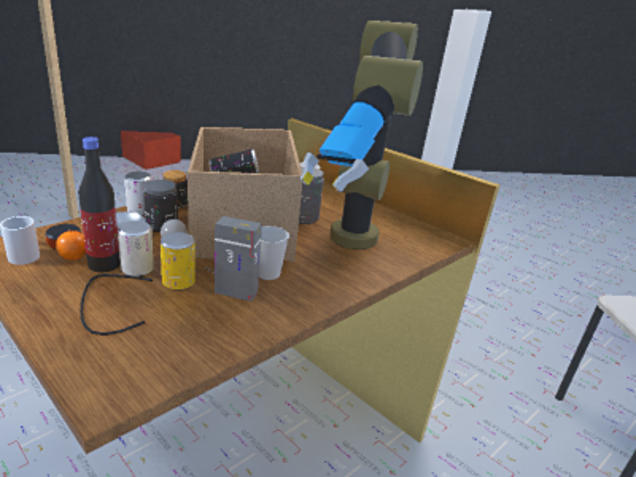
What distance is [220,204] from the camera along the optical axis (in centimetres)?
117.1

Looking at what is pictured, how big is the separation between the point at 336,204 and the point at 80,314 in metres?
0.872

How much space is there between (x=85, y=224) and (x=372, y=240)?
711 millimetres

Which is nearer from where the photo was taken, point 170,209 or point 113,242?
point 113,242

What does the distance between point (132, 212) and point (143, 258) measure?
13.21 inches

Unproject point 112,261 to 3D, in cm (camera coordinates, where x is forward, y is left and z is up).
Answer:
(112.2, 47.0, -5.2)

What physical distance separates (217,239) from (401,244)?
22.26 inches

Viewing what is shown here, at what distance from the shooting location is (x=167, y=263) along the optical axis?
3.474 ft

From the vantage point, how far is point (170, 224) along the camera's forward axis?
1.233 m

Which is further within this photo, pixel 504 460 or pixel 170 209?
pixel 504 460

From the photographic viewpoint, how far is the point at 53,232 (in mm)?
1188

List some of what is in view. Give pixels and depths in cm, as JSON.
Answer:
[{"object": "can", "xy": [236, 162], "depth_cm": 131.9}, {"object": "bottle", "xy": [97, 213], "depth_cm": 105.5}, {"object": "box", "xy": [237, 258], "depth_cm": 104.7}]

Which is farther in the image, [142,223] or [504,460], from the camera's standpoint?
[504,460]

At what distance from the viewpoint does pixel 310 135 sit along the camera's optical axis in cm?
177.5

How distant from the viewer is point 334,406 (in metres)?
1.898

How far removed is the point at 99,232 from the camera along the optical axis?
3.527 feet

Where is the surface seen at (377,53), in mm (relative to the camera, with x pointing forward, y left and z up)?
(1092, -118, 377)

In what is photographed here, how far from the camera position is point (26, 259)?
3.641 ft
